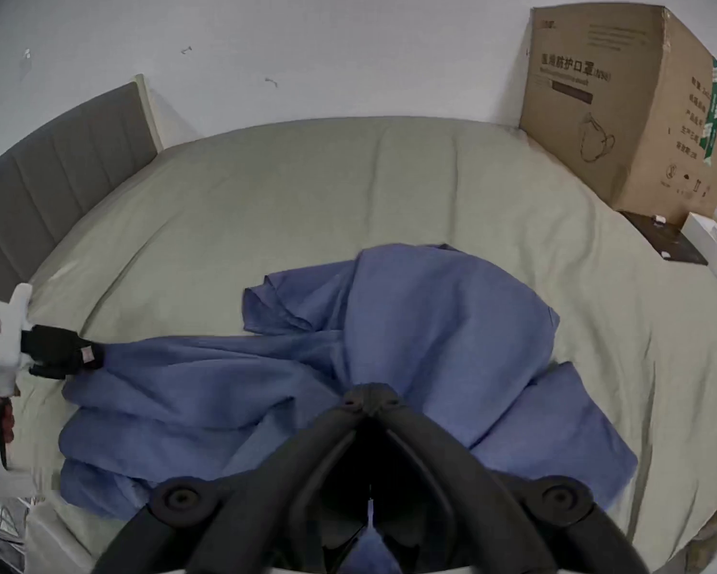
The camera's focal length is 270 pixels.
From the camera, how far is pixel (391, 416)? (Unit: inches) 3.3 inches
Of pixel (315, 91) and pixel (447, 394), which sits deeper in the scene? pixel (315, 91)
Can you tell how far pixel (202, 439) is from the camera? (Unit: inches) 7.1 inches
Which of pixel (211, 261) and pixel (525, 77) is the camera farther from? pixel (525, 77)
What's the depth of pixel (194, 322) in this frame? (Unit: inches) 10.7 inches
Tell me how far it is between pixel (211, 261) and pixel (194, 322). (Unit: inches) 4.1 inches
